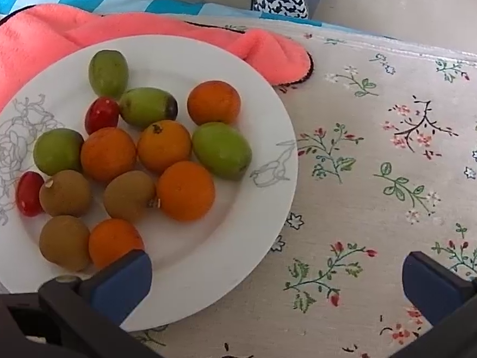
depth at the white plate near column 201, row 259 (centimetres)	20
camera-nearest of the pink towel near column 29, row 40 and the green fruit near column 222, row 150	green fruit
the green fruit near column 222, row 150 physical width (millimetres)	36
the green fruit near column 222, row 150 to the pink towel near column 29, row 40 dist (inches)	8
